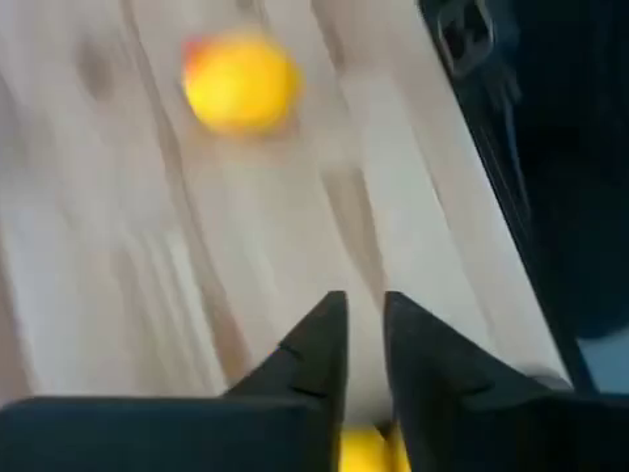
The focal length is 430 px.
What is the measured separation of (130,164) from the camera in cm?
25.1

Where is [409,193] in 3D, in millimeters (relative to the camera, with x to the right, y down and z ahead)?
(68, -30, 300)

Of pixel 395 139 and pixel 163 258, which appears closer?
pixel 163 258

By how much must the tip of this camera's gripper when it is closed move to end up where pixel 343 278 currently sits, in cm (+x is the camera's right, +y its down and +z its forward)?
(0.5, 0.7, 16.1)

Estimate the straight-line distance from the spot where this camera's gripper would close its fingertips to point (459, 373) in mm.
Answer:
46

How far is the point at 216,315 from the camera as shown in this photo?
243 mm

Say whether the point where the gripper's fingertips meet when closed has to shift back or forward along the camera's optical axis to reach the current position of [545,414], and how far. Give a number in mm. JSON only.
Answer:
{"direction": "back", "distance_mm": 70}

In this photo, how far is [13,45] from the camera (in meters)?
0.25

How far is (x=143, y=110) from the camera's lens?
26.1 centimetres

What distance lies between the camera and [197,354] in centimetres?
23.5

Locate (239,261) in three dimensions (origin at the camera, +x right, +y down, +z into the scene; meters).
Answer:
(-0.045, 0.015, 0.255)

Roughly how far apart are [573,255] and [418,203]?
158 mm

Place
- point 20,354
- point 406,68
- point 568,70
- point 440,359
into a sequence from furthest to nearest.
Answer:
point 568,70 > point 406,68 > point 20,354 > point 440,359

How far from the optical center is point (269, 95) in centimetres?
24.5

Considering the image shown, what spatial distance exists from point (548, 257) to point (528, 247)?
2.3 centimetres

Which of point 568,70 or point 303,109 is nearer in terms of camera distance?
point 303,109

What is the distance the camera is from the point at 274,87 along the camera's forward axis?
0.802 ft

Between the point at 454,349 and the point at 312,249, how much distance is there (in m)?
0.20

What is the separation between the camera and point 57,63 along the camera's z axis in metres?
0.25

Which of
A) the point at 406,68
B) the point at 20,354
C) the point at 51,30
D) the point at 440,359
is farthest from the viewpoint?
the point at 406,68

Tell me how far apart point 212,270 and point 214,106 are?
0.307 feet

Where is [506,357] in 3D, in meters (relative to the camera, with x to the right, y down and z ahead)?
(0.134, 0.084, 0.289)

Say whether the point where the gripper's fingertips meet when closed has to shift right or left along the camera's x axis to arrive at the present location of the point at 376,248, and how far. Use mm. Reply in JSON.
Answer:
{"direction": "right", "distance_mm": 27}

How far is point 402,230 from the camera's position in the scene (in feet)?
0.95

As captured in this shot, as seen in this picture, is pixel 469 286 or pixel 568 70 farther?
pixel 568 70

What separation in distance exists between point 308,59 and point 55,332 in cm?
23.2

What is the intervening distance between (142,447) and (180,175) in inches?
9.35
